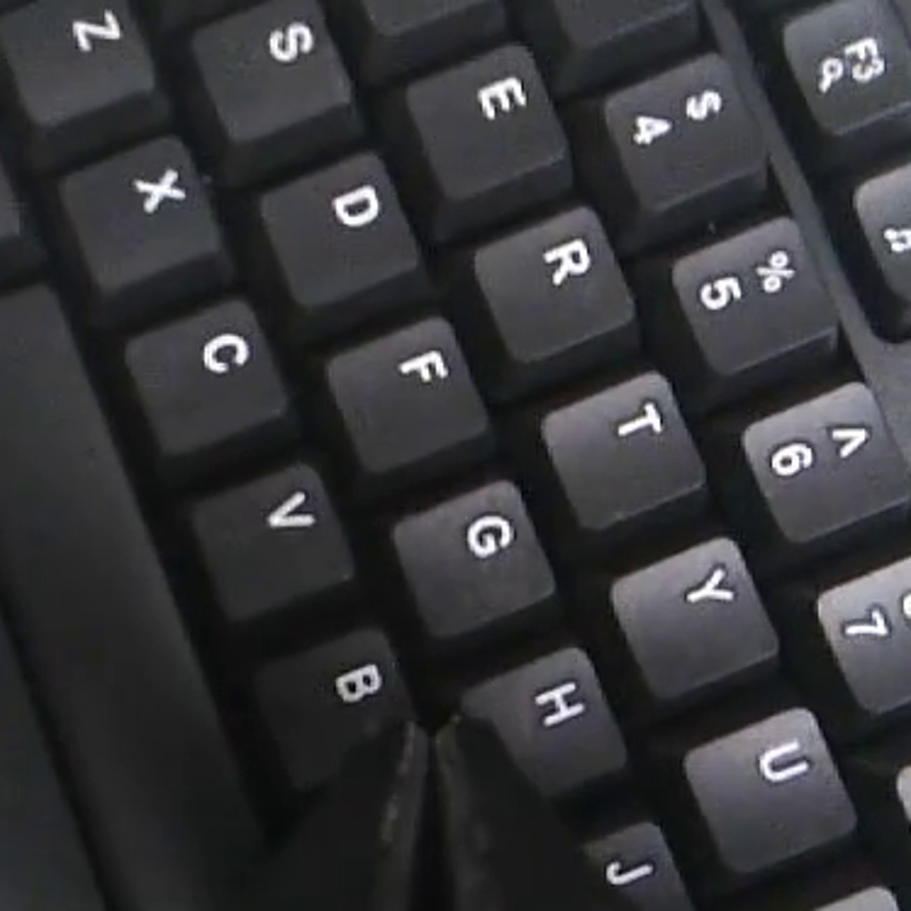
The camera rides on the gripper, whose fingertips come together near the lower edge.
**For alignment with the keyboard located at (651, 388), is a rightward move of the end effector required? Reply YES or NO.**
YES

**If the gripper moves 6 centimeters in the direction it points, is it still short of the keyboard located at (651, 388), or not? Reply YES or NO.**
NO

